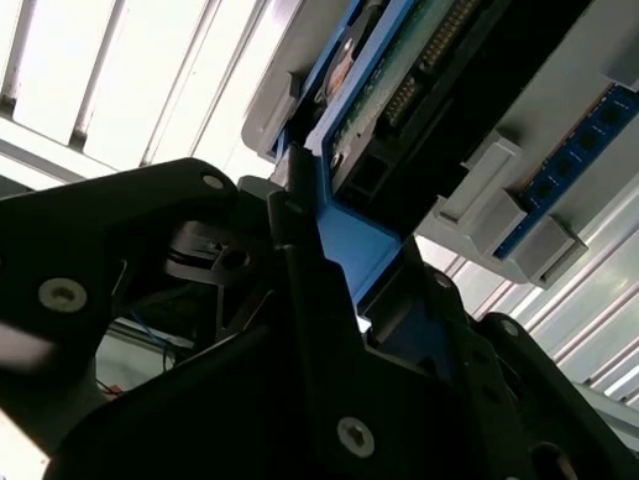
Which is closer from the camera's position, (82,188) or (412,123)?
(82,188)

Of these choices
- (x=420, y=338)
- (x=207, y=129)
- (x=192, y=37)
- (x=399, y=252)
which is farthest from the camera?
(x=207, y=129)

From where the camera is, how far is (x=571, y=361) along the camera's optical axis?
0.364m

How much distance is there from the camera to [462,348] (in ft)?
0.307

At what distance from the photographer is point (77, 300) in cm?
6.7

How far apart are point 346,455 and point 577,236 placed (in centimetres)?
26.7

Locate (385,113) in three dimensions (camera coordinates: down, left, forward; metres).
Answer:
(-0.029, -0.015, 0.111)

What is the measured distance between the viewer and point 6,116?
0.257m

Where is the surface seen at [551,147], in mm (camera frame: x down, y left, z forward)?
(-50, -126, 267)

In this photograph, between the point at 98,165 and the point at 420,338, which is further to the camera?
the point at 98,165

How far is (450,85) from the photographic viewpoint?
0.104 meters

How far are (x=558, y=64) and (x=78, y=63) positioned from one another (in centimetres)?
24.1

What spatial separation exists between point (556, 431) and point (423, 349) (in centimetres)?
2.9

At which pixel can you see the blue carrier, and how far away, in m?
(357, 249), 0.124 m

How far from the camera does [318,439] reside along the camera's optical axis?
61 mm

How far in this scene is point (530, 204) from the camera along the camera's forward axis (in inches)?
10.60

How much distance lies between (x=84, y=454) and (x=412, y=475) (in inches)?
1.65

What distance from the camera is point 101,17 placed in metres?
0.232
